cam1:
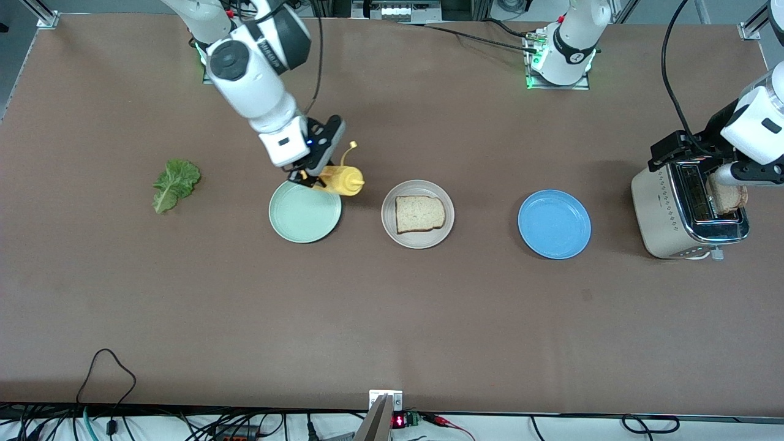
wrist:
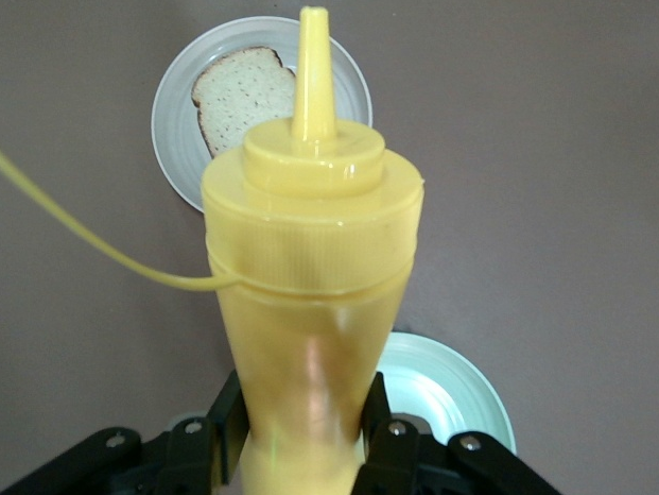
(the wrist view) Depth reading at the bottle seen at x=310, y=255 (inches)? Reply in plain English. The estimated depth of the bottle seen at x=310, y=255 from the camera is 3.6 inches.
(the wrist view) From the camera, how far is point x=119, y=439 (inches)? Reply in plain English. Point x=119, y=439 appears at a camera distance of 4.3 inches.
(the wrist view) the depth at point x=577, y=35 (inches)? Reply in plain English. The depth of point x=577, y=35 is 15.7 inches.
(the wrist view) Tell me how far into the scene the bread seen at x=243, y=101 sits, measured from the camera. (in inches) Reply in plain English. The estimated depth of the bread seen at x=243, y=101 from the camera is 14.9 inches.
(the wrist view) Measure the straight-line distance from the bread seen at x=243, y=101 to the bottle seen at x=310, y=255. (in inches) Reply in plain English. Between the bread seen at x=243, y=101 and the bottle seen at x=310, y=255, the distance is 12.9 inches.
